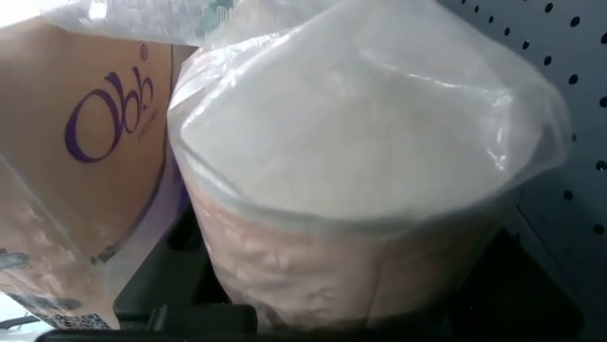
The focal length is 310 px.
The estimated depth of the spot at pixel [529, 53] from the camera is 22.4 cm.
